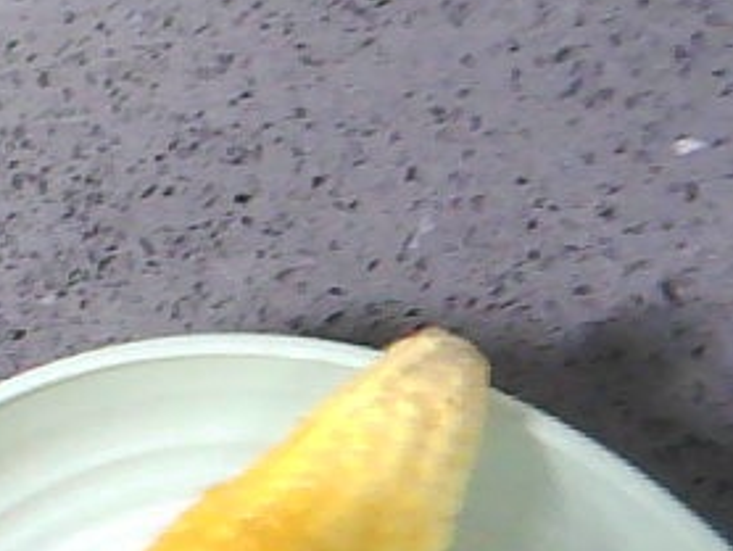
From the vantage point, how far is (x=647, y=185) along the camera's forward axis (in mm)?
203

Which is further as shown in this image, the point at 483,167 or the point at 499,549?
the point at 483,167

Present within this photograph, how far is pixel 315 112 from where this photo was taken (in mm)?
220

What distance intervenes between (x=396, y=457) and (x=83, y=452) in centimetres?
5.8

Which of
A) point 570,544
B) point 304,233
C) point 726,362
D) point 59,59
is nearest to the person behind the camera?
point 570,544

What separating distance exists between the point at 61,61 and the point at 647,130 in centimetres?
10.3

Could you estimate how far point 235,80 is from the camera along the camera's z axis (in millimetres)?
225

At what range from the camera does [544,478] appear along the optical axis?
0.172 m

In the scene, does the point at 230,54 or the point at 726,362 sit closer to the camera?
the point at 726,362

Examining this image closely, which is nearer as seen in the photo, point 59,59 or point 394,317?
point 394,317

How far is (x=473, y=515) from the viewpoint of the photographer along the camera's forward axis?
17.8 cm

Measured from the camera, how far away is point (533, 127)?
0.210 m

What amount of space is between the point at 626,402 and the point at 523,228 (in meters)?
0.031

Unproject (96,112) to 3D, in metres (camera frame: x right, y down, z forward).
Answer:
(-0.048, -0.029, 0.230)

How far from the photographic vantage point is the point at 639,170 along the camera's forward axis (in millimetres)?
204

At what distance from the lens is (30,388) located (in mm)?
192

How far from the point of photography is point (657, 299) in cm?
19.7

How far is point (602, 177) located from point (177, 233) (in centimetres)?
6.9

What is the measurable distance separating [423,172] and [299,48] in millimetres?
33

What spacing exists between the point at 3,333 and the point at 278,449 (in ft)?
0.254

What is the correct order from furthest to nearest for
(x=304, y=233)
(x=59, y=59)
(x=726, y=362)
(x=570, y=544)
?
(x=59, y=59) > (x=304, y=233) > (x=726, y=362) > (x=570, y=544)

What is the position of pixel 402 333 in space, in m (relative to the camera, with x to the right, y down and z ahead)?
(0.005, 0.009, 0.205)

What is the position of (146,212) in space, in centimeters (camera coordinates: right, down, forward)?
(-3.8, -1.1, 22.2)
